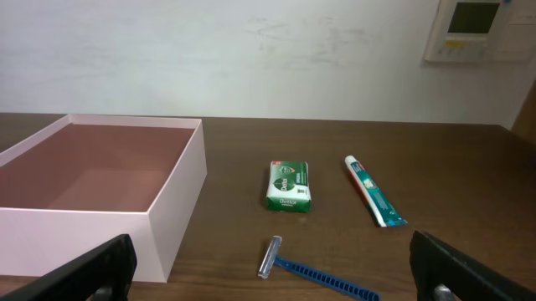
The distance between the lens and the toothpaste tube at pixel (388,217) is 34 cm.
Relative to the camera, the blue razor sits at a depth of 27 cm.
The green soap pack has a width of 5 cm.
